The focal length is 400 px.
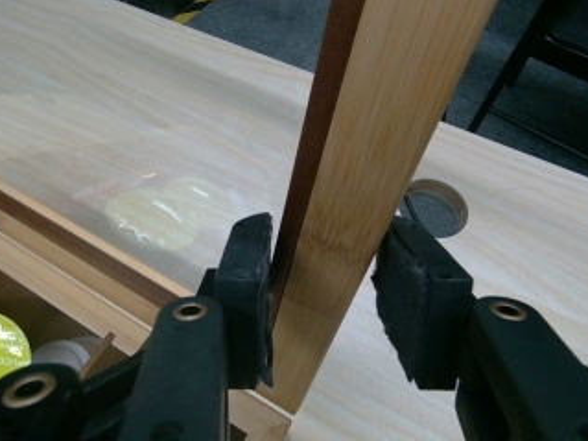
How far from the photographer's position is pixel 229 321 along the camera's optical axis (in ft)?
0.23

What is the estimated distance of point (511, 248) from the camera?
27.5 cm

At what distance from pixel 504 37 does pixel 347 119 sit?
65.79 inches

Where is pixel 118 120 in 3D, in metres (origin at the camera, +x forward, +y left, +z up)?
(0.321, 0.142, 0.081)

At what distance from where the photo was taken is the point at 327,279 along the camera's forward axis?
0.08 m

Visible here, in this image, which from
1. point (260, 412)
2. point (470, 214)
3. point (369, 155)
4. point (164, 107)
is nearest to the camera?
point (369, 155)

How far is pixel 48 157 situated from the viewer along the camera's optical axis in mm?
300

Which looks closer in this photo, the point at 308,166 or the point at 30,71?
the point at 308,166

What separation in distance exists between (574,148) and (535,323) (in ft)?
4.45

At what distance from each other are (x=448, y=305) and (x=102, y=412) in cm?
6.0

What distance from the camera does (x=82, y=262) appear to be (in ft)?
0.54

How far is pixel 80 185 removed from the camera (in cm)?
28.8

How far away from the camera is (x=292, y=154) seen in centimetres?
31.0

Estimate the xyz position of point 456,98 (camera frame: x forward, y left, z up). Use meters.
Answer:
(1.254, -0.507, 0.381)

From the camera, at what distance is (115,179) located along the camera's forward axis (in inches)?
11.48

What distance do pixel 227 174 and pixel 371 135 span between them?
0.24 meters

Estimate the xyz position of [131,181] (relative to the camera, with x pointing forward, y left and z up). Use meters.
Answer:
(0.291, 0.119, 0.028)

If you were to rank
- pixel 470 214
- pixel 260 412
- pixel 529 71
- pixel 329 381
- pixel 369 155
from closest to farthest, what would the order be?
pixel 369 155
pixel 260 412
pixel 329 381
pixel 470 214
pixel 529 71

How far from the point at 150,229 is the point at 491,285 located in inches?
9.00

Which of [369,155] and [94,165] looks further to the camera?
[94,165]

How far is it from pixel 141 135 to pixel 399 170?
29.0 cm

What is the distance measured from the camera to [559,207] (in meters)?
0.29

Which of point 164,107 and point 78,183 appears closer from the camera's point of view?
point 78,183
